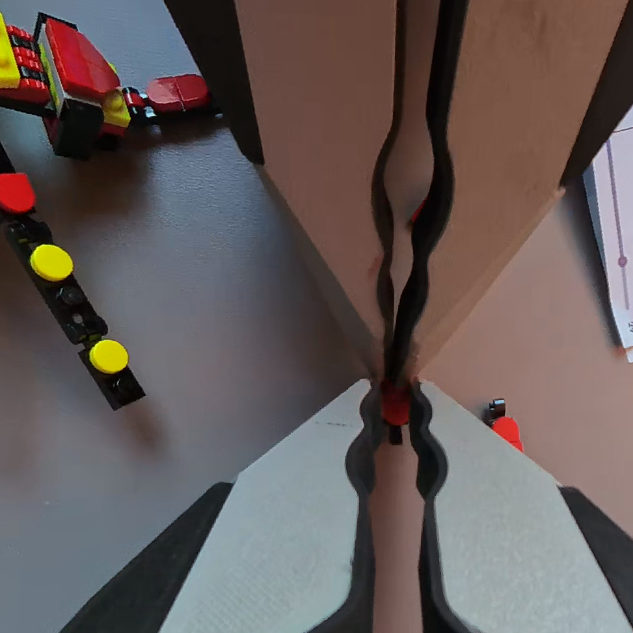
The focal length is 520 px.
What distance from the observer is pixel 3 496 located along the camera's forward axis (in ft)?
0.500

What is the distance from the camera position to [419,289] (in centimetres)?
12.0

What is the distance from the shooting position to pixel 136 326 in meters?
0.161

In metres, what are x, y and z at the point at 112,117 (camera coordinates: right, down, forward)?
(-0.048, -0.045, 0.156)

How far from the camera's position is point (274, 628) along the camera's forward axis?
6.3cm

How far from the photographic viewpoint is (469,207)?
4.15 inches

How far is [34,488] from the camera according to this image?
153 mm

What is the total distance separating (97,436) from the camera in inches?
6.12

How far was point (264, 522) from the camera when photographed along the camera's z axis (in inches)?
3.30

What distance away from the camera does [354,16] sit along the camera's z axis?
0.093 m
